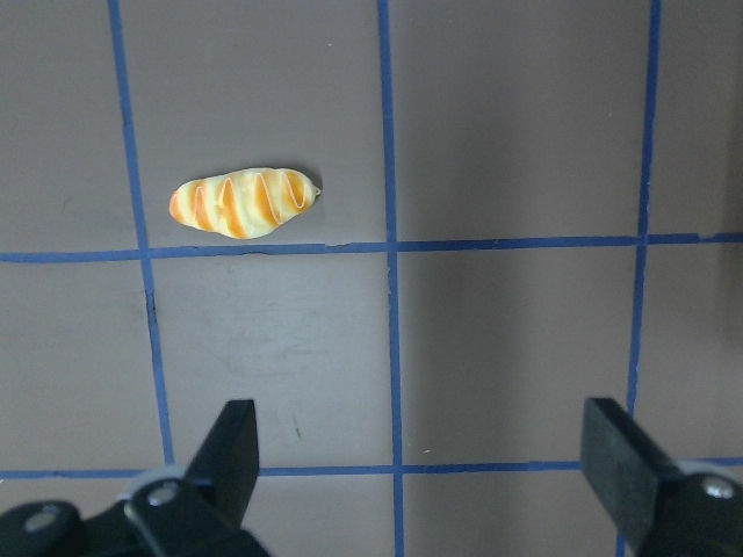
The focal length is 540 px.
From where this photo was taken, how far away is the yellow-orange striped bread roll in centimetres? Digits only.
48.0

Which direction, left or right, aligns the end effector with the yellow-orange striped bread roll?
left

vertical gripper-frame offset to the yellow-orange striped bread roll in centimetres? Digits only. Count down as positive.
-3.3

